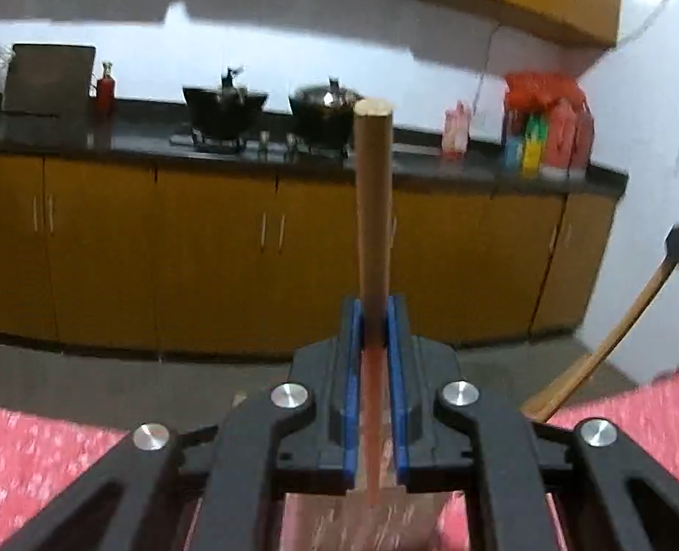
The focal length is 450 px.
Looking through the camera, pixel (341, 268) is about 1.54 m away.
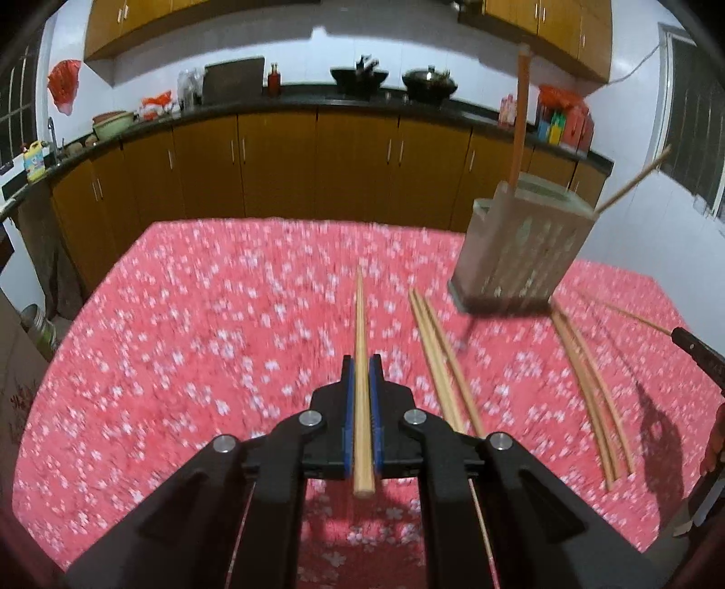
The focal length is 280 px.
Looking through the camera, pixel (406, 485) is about 0.15 m away.
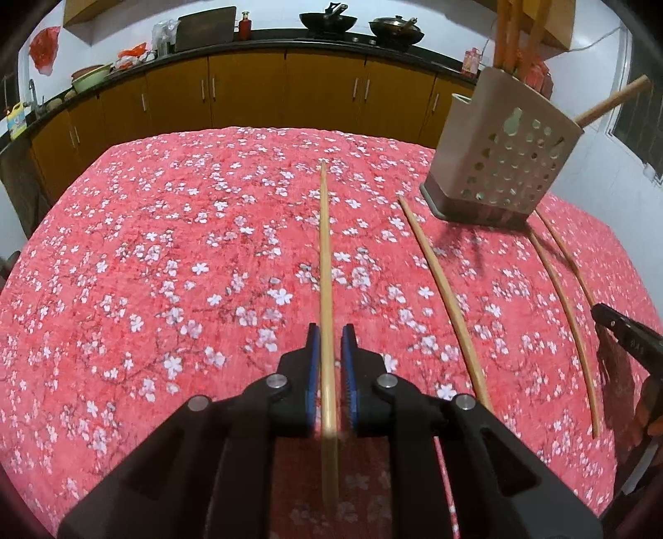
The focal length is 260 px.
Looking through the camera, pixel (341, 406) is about 0.11 m away.
